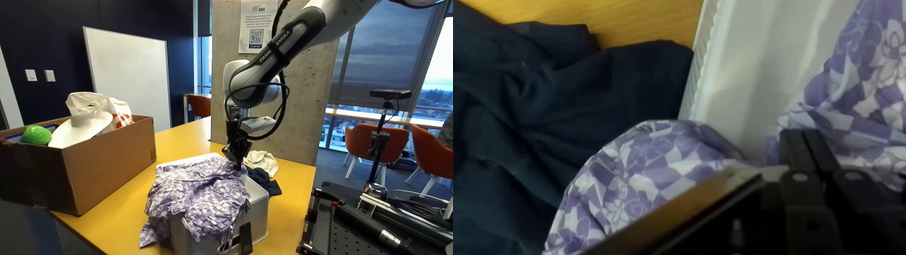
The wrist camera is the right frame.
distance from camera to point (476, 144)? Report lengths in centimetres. 31.7 cm.
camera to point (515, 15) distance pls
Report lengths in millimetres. 357 mm.
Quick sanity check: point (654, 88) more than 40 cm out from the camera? No.
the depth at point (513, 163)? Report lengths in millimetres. 312 mm.
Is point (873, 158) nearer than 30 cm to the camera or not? Yes.
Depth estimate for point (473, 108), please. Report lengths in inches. 12.5 in.
